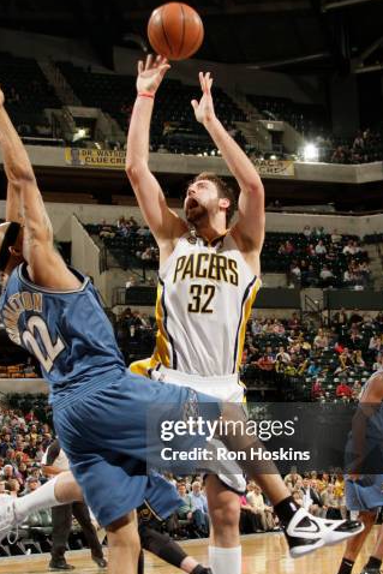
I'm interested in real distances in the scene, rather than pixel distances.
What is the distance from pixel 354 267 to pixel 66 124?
34.3ft

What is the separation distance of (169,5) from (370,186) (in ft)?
101

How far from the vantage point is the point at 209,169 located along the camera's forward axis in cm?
3356

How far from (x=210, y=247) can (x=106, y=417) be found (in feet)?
4.31

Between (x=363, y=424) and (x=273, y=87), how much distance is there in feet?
105

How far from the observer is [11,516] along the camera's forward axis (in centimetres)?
563

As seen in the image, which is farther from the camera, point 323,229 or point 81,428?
point 323,229

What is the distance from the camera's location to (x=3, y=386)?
25.2 meters

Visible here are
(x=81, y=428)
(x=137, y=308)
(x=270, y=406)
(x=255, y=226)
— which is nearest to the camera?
(x=81, y=428)

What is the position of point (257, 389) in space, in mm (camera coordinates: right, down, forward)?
(1570, 2440, 24096)

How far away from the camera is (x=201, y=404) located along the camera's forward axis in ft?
16.4

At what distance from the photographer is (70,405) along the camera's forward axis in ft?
16.0

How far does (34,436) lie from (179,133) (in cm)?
1641

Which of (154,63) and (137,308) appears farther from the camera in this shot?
(137,308)

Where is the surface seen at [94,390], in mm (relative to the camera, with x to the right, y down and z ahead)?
(-467, 499, 4880)

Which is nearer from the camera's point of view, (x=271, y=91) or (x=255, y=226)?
(x=255, y=226)

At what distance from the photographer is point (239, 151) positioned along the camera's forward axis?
574 centimetres

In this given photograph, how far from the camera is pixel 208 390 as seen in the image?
542cm

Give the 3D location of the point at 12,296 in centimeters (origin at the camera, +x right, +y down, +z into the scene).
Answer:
(-88, 4, 500)

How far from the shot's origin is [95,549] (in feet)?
37.4

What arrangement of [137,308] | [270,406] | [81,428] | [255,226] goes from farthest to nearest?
[137,308]
[270,406]
[255,226]
[81,428]

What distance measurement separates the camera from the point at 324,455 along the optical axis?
1335 cm

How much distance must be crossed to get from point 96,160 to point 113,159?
538 millimetres
